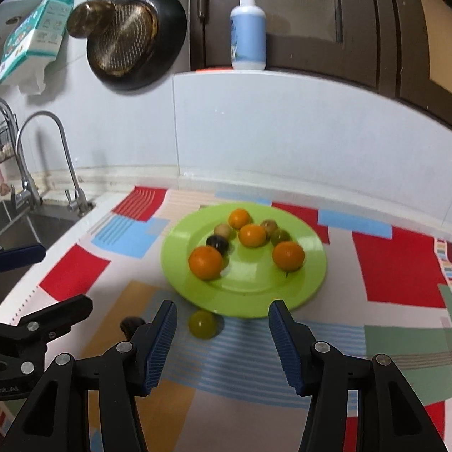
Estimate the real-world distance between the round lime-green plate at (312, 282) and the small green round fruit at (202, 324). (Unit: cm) 13.3 centimeters.
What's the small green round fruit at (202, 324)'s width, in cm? 2.9 centimeters.
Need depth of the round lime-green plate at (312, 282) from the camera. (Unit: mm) 236 millimeters.
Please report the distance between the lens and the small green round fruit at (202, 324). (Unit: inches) 7.7 inches.
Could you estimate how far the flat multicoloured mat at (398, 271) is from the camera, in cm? 26.2 centimeters.
